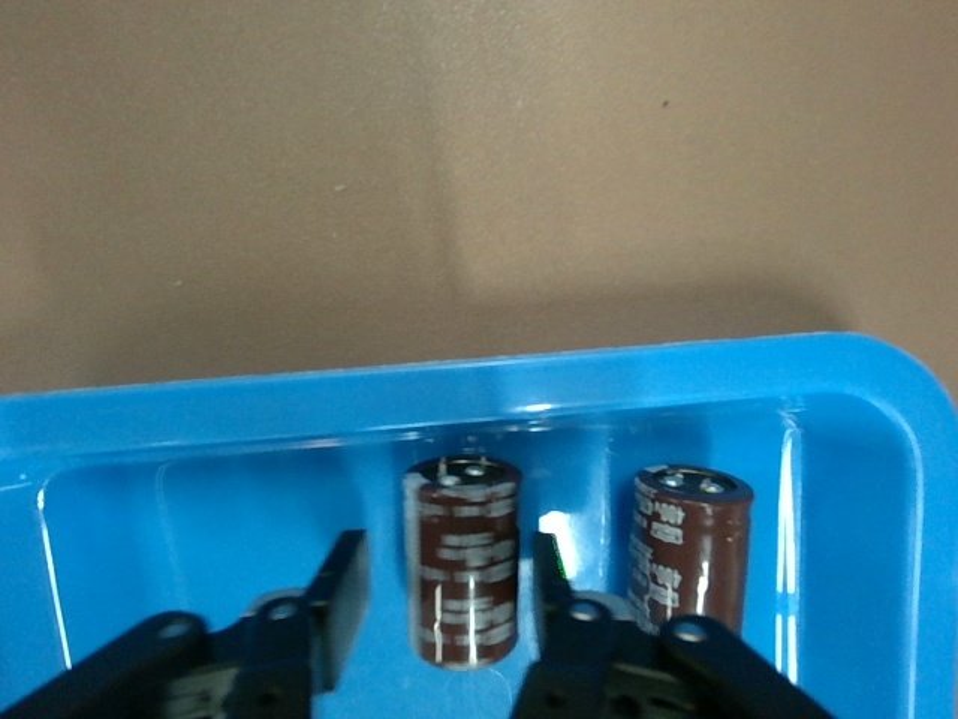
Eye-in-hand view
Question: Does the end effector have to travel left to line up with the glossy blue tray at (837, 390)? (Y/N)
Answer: N.

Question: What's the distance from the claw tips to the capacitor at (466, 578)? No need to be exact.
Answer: roughly 1 in

